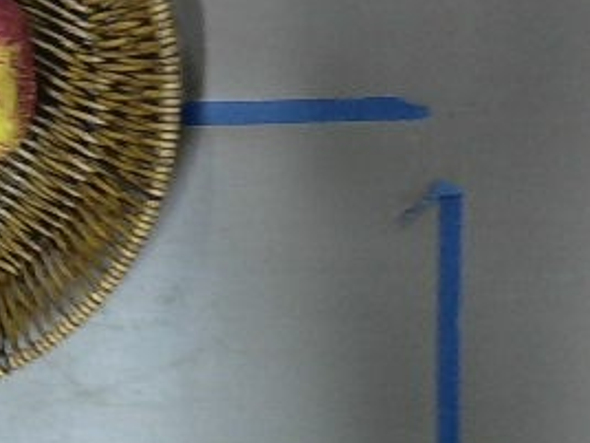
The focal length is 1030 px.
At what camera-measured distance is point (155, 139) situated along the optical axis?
40.3 centimetres

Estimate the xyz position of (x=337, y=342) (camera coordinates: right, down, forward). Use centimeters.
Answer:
(1.8, 5.3, 45.5)

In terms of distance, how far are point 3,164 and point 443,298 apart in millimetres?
198

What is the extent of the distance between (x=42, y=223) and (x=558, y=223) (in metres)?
0.219

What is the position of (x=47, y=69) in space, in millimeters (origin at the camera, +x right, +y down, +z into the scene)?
(-104, -64, 428)

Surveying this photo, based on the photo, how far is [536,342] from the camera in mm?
458

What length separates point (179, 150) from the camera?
43.8 cm

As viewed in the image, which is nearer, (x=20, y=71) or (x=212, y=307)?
(x=20, y=71)

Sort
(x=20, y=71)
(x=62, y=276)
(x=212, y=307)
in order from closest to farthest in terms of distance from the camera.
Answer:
(x=20, y=71)
(x=62, y=276)
(x=212, y=307)

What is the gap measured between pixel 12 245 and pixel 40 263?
0.64 inches

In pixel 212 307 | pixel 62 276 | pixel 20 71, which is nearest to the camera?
pixel 20 71

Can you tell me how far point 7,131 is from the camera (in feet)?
1.230

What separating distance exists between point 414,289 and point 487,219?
0.043 meters

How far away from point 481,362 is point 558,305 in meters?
0.041

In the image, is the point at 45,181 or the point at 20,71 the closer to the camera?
the point at 20,71

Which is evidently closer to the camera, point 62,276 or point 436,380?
point 62,276

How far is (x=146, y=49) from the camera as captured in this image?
1.328ft

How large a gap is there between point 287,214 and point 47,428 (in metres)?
0.146

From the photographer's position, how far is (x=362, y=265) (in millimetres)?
450

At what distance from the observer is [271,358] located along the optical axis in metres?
0.455

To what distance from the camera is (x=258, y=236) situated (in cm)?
44.5

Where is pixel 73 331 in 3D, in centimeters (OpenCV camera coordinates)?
(-8.9, 4.4, 40.7)

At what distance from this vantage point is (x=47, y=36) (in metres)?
0.425
